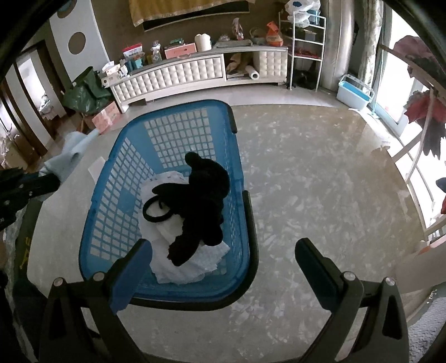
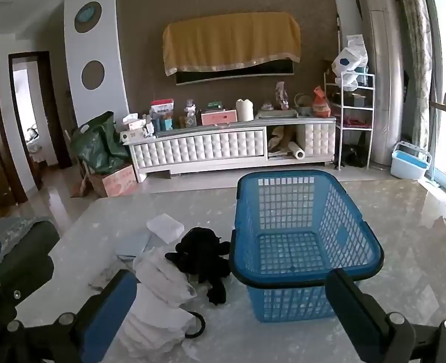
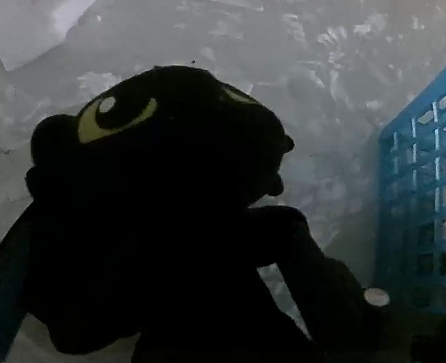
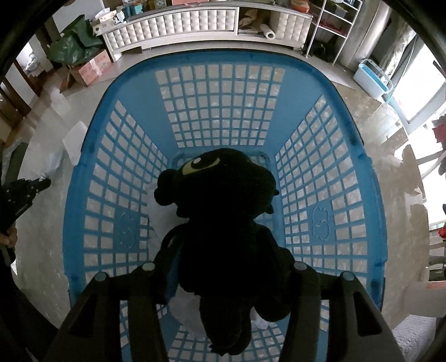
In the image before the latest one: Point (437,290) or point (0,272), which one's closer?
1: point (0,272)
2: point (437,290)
1
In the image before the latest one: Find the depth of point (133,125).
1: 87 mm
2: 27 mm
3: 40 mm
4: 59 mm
1
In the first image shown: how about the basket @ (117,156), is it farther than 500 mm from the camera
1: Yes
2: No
2
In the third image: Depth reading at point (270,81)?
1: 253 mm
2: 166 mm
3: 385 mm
2
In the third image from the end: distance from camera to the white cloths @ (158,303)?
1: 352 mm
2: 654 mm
1
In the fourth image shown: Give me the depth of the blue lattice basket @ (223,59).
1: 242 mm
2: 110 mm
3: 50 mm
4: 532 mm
2
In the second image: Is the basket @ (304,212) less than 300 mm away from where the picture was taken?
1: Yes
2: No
2
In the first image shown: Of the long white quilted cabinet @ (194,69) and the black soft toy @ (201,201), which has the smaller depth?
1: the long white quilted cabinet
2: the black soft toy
2
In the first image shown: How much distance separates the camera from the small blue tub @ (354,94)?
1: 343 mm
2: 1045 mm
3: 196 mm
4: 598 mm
2
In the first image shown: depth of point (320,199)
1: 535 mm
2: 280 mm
2
